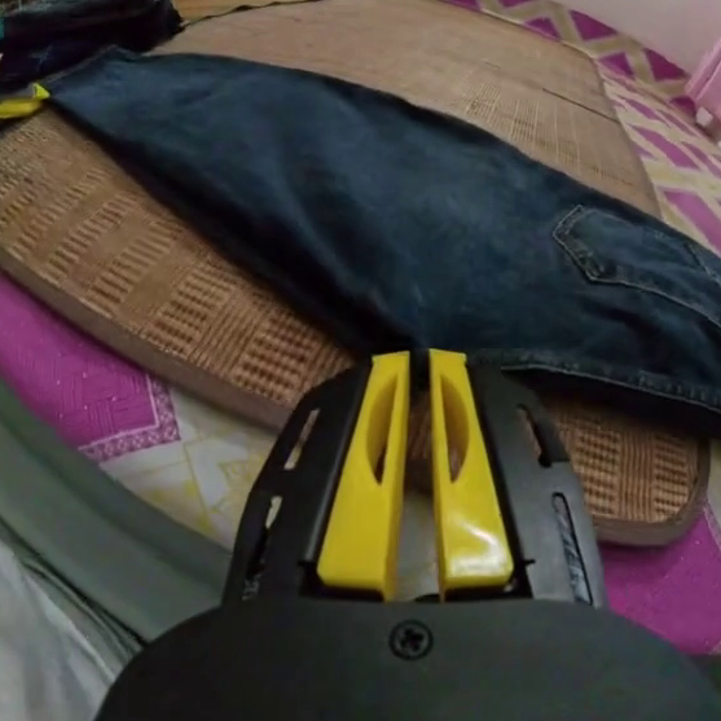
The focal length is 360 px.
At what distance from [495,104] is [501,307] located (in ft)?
1.401

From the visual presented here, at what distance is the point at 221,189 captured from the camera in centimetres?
23.9

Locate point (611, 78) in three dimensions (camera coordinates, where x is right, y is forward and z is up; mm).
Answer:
(931, 934, 1123)

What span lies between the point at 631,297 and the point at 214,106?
1.418 ft

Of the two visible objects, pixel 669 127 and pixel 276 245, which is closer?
pixel 276 245

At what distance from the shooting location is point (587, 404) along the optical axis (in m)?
0.197

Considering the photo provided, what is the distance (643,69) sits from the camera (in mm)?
1051

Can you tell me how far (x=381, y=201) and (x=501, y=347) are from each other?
5.74 inches

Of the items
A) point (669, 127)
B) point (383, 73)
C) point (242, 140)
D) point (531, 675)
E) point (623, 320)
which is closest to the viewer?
point (531, 675)

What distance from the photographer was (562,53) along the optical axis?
938 millimetres

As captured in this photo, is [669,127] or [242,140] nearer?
[242,140]

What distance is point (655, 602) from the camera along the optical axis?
144 millimetres

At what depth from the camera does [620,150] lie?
0.442m

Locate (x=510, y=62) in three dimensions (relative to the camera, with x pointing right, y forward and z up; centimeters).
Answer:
(32.6, 64.0, 71.2)

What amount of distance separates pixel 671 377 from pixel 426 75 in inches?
21.67

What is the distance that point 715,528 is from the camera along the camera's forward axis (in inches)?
6.41

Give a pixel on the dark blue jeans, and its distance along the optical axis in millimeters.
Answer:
[418, 225], 251 millimeters

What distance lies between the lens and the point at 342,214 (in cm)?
24.3
